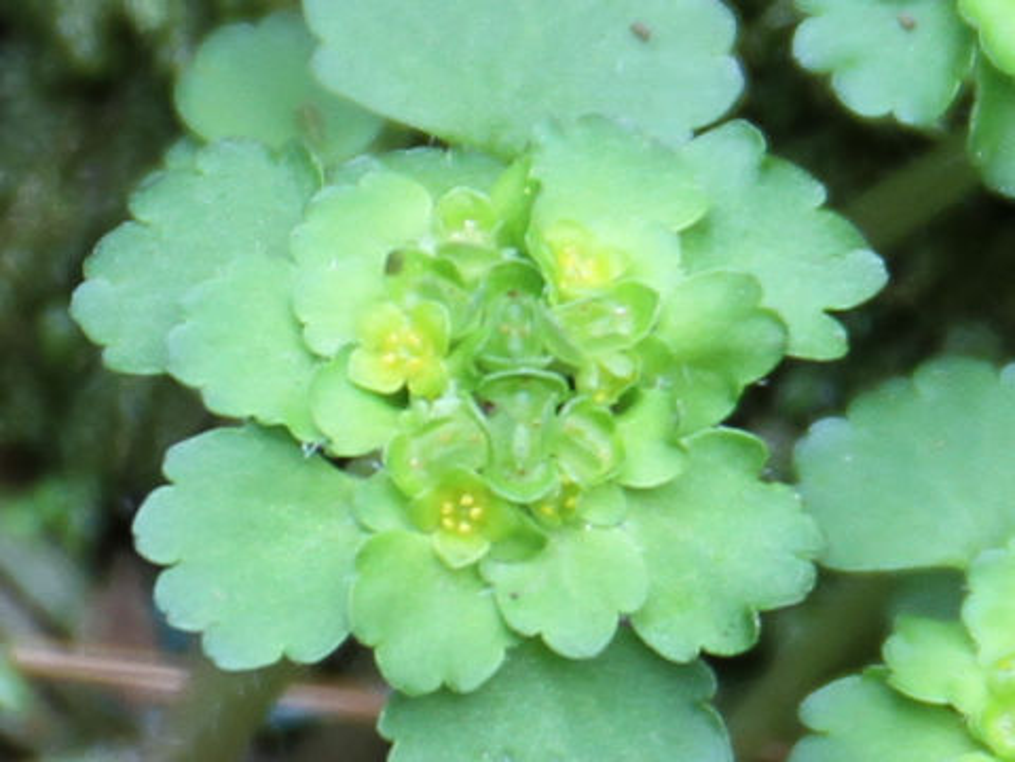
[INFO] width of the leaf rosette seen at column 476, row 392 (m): 0.03
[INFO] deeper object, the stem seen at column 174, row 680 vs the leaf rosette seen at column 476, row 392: stem
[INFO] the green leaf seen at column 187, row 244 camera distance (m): 0.12
